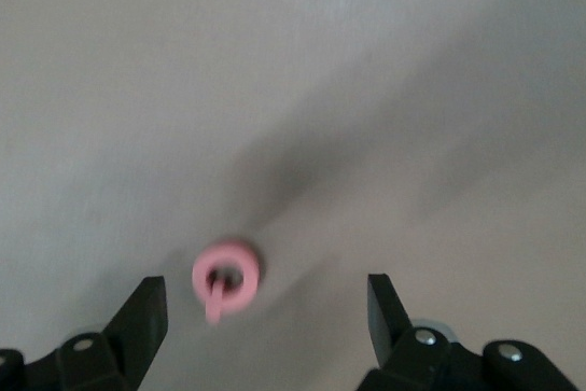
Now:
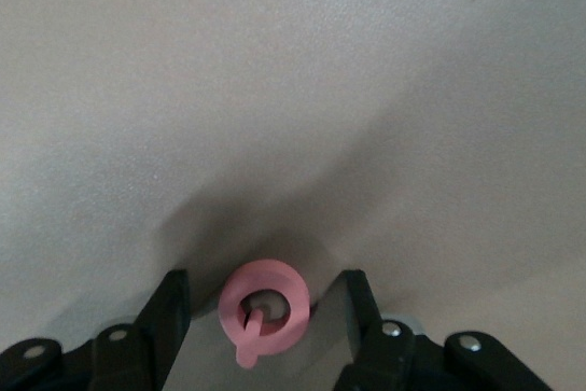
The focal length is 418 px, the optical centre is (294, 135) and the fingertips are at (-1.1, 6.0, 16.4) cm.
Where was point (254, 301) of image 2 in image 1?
[219, 273]
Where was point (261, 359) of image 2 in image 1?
[223, 317]
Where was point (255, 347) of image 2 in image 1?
[219, 308]
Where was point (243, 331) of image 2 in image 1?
[210, 296]
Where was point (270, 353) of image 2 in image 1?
[231, 313]
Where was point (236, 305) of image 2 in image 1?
[205, 275]
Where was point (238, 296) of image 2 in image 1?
[206, 269]
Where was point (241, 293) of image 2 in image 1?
[209, 266]
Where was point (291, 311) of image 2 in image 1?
[244, 280]
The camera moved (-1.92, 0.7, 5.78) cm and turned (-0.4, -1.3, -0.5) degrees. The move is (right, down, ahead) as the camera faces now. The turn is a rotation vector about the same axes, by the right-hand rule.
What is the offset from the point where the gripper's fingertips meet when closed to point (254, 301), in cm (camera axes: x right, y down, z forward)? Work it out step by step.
In image 1: (219, 273)
Lens distortion: small
With the camera's turn undone = (219, 273) rotated by (0.4, 1.3, 0.5) degrees = (228, 269)
Shift in y = 269 - 301 = -32 px
Pixels from centre = 269 - 135 = 134 px
Depth = (focal length × move down - pixels from centre × move ahead) / shift = (418 × 0.7 - 134 × 5.78) / (-32) = (292.6 - 774.52) / (-32) = -481.92 / (-32) = 15.1 cm
Right of the camera = (x - centre x) × depth / focal length = (254 - 294) × 15.1 / 418 = -1.4 cm
Down from the camera = (y - centre y) × depth / focal length = (301 - 135) × 15.1 / 418 = 6.0 cm
Offset = (right, down, depth) - fingertips = (-1.4, 6.0, 15.1) - (-1.1, 6.0, 16.4) = (-0.3, 0.0, -1.3) cm
Would closing now pinch that exact spot? yes
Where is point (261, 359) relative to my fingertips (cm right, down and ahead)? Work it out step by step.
In image 1: (223, 317)
Lens distortion: small
With the camera's turn undone = (223, 317) rotated by (0.4, 1.3, 0.5) degrees = (231, 312)
Shift in y = 312 - 359 = -47 px
Pixels from centre = 312 - 135 = 177 px
Depth = (focal length × move down - pixels from centre × move ahead) / shift = (418 × 0.7 - 177 × 5.78) / (-47) = (292.6 - 1023.06) / (-47) = -730.46 / (-47) = 15.5 cm
Right of the camera = (x - centre x) × depth / focal length = (261 - 294) × 15.5 / 418 = -1.2 cm
Down from the camera = (y - centre y) × depth / focal length = (359 - 135) × 15.5 / 418 = 8.3 cm
Offset = (right, down, depth) - fingertips = (-1.2, 8.3, 15.5) - (-1.1, 6.0, 16.4) = (-0.1, 2.3, -0.9) cm
Would closing now pinch that exact spot? no
